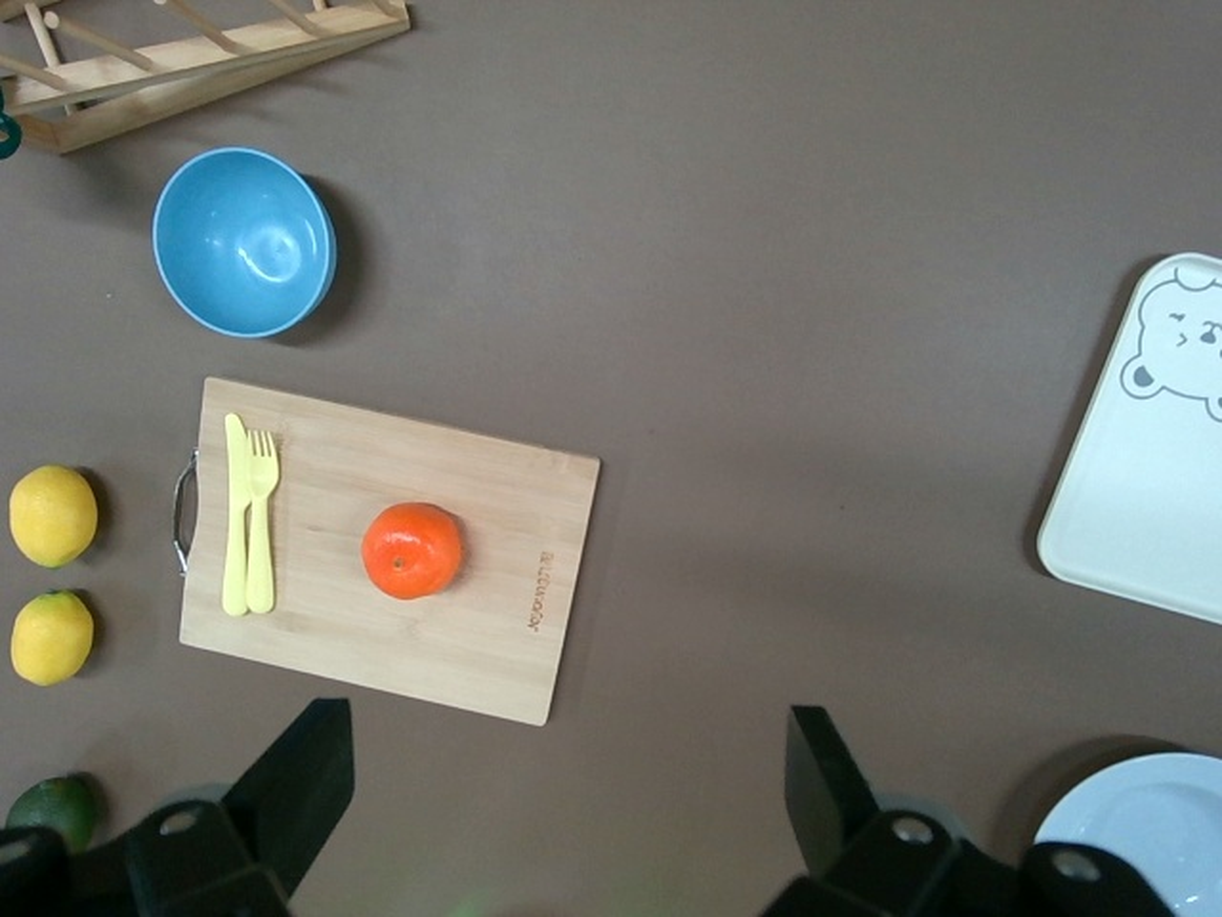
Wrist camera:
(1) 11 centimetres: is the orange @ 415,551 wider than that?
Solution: nope
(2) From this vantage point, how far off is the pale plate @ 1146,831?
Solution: 63 centimetres
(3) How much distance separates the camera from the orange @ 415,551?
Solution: 56 centimetres
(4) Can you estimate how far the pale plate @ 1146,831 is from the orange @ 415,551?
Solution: 66 centimetres
